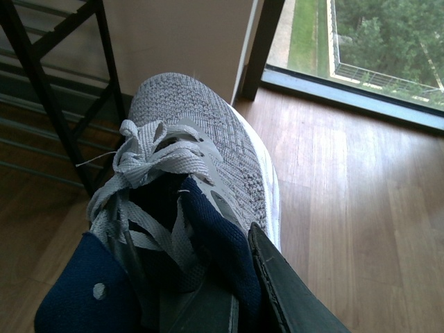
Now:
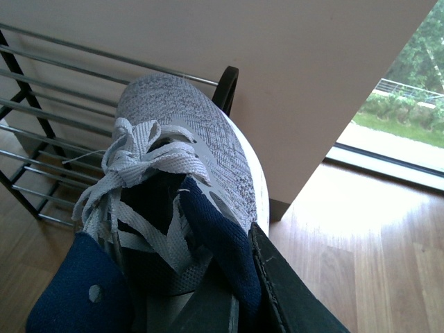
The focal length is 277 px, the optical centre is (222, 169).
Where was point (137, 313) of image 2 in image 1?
moved
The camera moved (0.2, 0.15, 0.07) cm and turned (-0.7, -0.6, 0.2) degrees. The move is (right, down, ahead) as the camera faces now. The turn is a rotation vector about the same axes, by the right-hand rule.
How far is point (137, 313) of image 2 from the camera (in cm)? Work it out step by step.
Match in image 1: it moved, so can't triangulate
Estimated depth ≈ 9.8 cm
